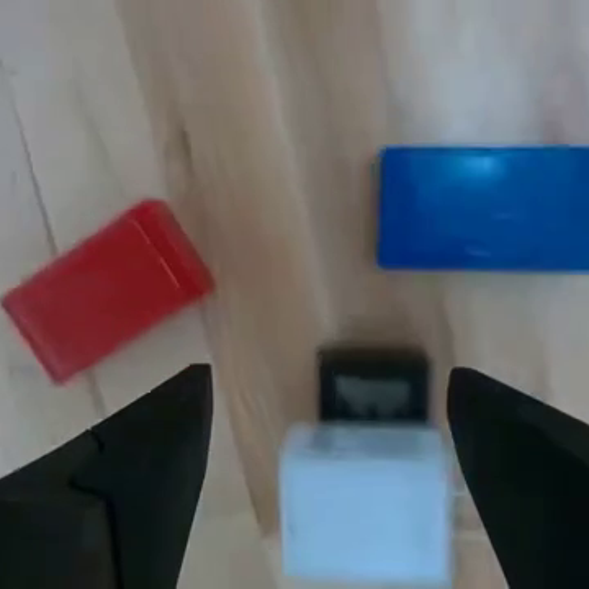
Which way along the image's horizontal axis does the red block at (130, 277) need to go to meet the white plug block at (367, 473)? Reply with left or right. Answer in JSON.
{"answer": "right"}

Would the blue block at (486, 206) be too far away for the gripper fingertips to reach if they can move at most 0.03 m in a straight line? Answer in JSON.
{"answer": true}

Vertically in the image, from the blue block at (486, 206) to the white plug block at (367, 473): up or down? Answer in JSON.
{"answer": "down"}

